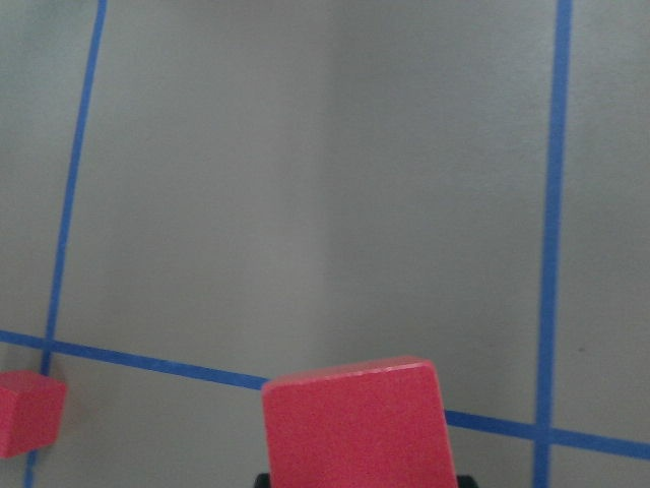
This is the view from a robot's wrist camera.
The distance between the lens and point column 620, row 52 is 0.314 meters.
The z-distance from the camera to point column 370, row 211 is 0.346 meters.
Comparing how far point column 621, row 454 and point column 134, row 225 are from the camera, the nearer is point column 621, row 454.
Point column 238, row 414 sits 0.353 meters from the camera.
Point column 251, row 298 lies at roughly 0.362 meters from the camera.
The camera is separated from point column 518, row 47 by 0.332 meters.
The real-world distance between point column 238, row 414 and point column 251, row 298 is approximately 0.087 meters.
